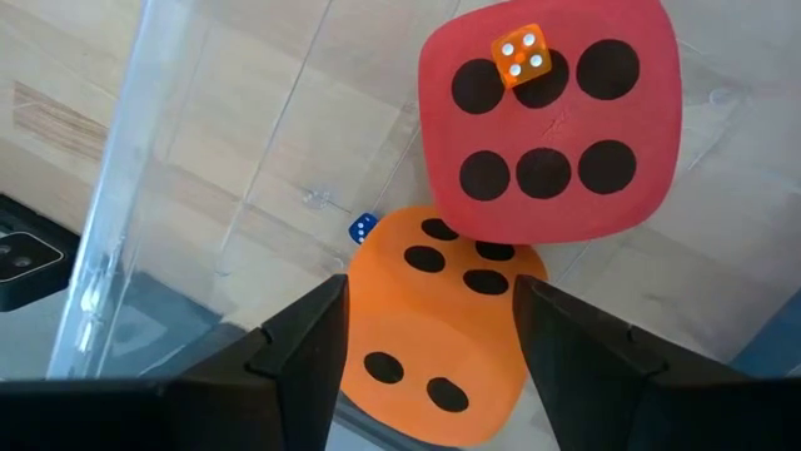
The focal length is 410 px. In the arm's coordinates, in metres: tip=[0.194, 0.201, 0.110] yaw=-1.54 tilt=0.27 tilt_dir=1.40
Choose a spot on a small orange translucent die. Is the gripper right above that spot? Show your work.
Small orange translucent die: pixel (521, 55)
Spot straight below the gripper: (460, 239)
Error right in the image ≈ 0.017 m
Error up in the image ≈ 0.062 m
Image right, in the arm's axes = (cos(yaw), sin(yaw)) = (cos(-1.54), sin(-1.54)) = (0.031, -1.000)
Image up, in the arm's axes = (-sin(yaw), cos(yaw)) = (1.000, 0.031)
Move = error right × image right + error up × image up = 0.017 × (0.031, -1.000) + 0.062 × (1.000, 0.031) = (0.063, -0.015) m
Target = tip + move = (0.194, 0.201) + (0.063, -0.015) = (0.257, 0.186) m
Distance to move = √(0.063² + (-0.015)²) = 0.065 m
Lined up (within 0.02 m)? 0.065 ≥ 0.02, so no
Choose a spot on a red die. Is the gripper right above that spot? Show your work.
Red die: pixel (552, 150)
Spot straight below the gripper: (460, 239)
Error right in the image ≈ 0.029 m
Error up in the image ≈ 0.033 m
Image right, in the arm's axes = (cos(yaw), sin(yaw)) = (cos(-1.54), sin(-1.54)) = (0.031, -1.000)
Image up, in the arm's axes = (-sin(yaw), cos(yaw)) = (1.000, 0.031)
Move = error right × image right + error up × image up = 0.029 × (0.031, -1.000) + 0.033 × (1.000, 0.031) = (0.034, -0.028) m
Target = tip + move = (0.194, 0.201) + (0.034, -0.028) = (0.228, 0.173) m
Distance to move = √(0.034² + (-0.028)²) = 0.044 m
Lined up (within 0.02 m)? 0.044 ≥ 0.02, so no
